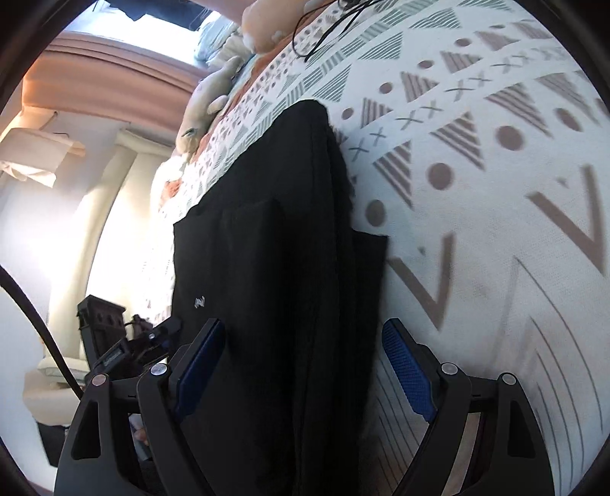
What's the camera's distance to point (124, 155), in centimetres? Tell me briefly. 132.0 centimetres or so.
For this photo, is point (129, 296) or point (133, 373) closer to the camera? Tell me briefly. Point (133, 373), by the look of it.
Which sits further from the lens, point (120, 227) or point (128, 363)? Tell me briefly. Point (120, 227).
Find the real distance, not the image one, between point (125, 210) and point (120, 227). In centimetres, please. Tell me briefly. I get 13.4 centimetres.
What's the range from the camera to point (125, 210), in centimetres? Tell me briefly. About 119.9 centimetres from the camera.
